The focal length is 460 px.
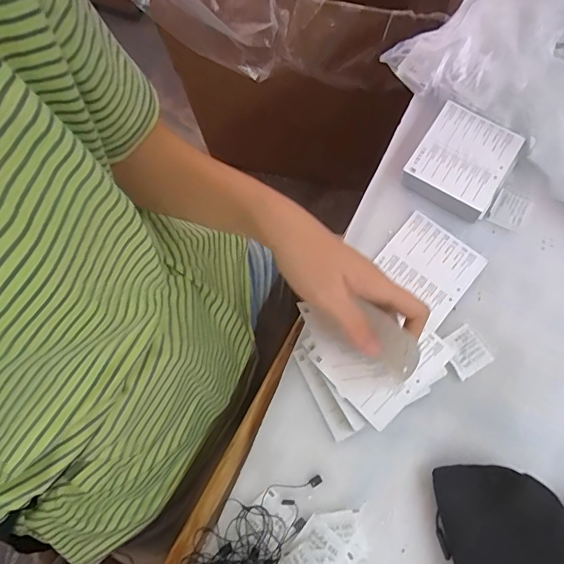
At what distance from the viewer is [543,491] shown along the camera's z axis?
342 mm

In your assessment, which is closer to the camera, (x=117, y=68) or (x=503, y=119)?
(x=117, y=68)

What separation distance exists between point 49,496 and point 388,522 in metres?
0.275

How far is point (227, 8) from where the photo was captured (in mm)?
820

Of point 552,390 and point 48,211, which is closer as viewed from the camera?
point 48,211

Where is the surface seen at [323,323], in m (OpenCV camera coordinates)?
(0.033, 0.033, 0.349)

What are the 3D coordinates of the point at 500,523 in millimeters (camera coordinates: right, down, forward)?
(173, 191, 346)

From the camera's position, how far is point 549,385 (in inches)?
16.29

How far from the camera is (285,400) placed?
418mm

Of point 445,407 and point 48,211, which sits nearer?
point 48,211

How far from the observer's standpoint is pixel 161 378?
36.3 cm

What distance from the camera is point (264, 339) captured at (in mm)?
505

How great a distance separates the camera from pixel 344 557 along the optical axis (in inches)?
14.59

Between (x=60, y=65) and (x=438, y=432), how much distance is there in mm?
392

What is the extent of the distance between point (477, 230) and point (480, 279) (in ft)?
0.181

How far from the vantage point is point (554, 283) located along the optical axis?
17.23 inches

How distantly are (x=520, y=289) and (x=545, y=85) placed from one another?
0.198 m

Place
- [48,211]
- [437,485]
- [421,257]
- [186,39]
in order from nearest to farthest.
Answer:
[48,211]
[437,485]
[421,257]
[186,39]

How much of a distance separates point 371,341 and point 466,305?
0.173 meters

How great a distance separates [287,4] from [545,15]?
47.8 centimetres

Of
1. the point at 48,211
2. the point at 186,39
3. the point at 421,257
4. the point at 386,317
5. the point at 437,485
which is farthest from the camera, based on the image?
the point at 186,39

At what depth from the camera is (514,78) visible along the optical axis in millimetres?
434

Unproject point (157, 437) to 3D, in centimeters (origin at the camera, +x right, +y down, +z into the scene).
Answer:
(-10.3, 13.1, 39.1)
